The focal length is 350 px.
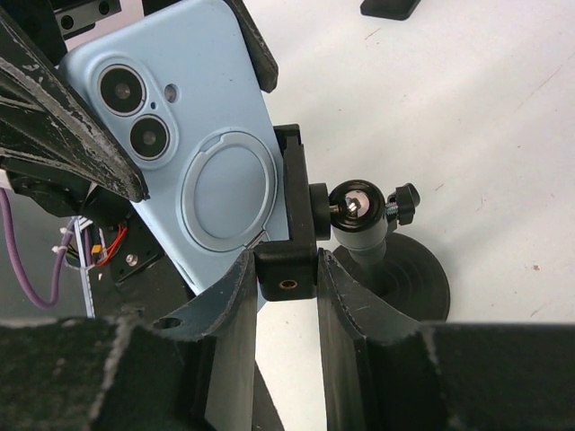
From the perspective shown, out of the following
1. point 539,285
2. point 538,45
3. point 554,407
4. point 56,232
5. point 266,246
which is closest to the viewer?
point 554,407

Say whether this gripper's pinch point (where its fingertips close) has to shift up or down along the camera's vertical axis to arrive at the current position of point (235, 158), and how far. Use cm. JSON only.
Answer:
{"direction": "up", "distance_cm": 4.3}

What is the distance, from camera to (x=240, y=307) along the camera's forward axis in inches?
3.43

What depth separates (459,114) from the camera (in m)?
0.360

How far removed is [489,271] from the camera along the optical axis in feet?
0.952

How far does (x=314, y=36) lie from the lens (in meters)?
0.485

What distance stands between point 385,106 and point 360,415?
38.2 centimetres

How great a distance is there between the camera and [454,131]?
0.354 metres

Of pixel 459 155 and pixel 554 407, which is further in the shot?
pixel 459 155

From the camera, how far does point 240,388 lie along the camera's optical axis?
0.084 m

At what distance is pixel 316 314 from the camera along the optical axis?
1.065ft

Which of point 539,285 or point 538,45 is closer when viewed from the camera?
point 539,285

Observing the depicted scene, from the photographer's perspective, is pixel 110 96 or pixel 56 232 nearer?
pixel 110 96

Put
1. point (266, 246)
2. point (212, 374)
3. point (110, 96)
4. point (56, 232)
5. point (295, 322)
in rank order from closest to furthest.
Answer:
point (212, 374) < point (110, 96) < point (266, 246) < point (295, 322) < point (56, 232)

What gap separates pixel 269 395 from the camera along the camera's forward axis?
309mm

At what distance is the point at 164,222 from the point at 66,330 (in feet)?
0.358

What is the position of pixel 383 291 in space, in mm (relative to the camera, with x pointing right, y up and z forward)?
(77, -62, 296)

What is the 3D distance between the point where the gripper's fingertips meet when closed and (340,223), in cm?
3.1

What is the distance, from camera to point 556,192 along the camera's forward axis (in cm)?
29.8

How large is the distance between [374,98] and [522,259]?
0.230 m

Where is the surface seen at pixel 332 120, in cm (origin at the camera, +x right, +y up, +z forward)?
(4.8, 11.4, 41.2)

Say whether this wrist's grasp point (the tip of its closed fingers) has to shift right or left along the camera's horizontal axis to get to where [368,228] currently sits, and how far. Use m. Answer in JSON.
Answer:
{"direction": "right", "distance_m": 0.036}

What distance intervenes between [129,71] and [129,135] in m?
0.020

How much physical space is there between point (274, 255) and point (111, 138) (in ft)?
0.222

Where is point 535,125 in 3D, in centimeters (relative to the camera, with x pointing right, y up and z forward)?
(23.0, 8.8, 32.8)

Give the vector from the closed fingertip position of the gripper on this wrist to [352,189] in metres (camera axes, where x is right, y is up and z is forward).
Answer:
(0.030, 0.030, 0.016)

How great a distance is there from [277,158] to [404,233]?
0.197 m
